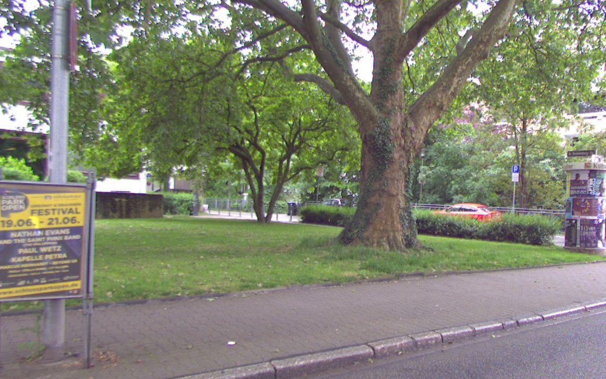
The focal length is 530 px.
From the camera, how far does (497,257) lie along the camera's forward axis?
39.6 ft

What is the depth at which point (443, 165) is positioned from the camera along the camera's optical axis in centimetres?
3377

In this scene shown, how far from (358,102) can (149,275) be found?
574 centimetres

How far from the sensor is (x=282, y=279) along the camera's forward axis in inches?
341

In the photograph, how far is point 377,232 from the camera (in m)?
12.0

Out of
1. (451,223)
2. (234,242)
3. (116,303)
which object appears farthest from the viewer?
(451,223)

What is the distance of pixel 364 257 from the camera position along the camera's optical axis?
36.0 feet

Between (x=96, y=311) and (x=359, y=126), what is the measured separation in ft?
27.9

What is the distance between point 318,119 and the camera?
26.1m

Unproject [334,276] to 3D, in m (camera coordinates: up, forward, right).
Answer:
(-1.45, 9.14, 0.56)

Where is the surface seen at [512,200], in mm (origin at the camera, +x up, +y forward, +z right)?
(-647, 31599, 13067)

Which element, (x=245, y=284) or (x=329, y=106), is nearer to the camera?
(x=245, y=284)

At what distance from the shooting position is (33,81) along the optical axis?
48.9ft

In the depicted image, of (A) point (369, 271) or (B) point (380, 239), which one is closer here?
(A) point (369, 271)

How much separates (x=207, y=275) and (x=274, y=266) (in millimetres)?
1433

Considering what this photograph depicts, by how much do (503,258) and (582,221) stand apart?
508 centimetres

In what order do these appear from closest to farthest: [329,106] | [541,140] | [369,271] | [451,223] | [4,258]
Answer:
1. [4,258]
2. [369,271]
3. [451,223]
4. [329,106]
5. [541,140]

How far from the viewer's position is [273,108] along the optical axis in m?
25.8

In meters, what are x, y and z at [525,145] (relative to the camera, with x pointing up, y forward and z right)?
(2.43, 29.11, 12.70)

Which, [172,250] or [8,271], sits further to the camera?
[172,250]

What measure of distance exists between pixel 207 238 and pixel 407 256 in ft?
22.1

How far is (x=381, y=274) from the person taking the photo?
9.64 meters

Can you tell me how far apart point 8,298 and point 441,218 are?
20397mm
